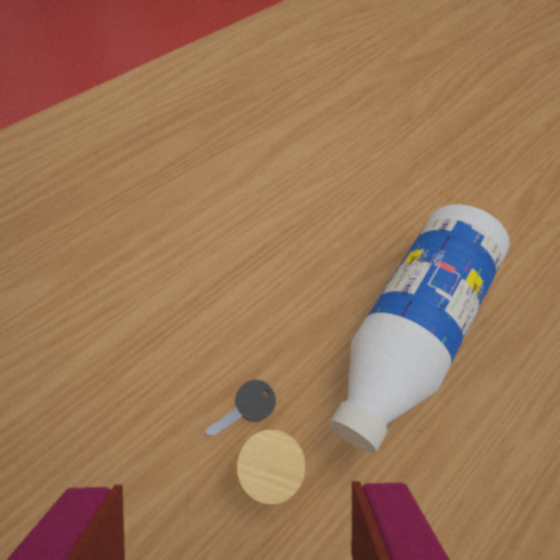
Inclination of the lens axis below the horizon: 65°
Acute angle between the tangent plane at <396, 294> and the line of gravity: 35°
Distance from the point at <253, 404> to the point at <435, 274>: 13.6 cm
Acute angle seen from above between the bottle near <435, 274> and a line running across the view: 55°
